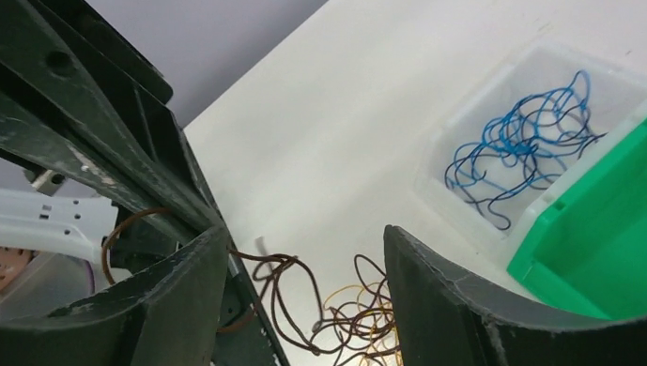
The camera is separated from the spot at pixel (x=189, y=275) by 99 mm.
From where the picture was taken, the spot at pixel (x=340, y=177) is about 510 mm away.
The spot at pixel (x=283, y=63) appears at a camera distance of 667 mm.
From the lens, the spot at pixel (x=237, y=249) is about 536 mm away.
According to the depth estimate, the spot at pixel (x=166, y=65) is 669 mm from the camera.
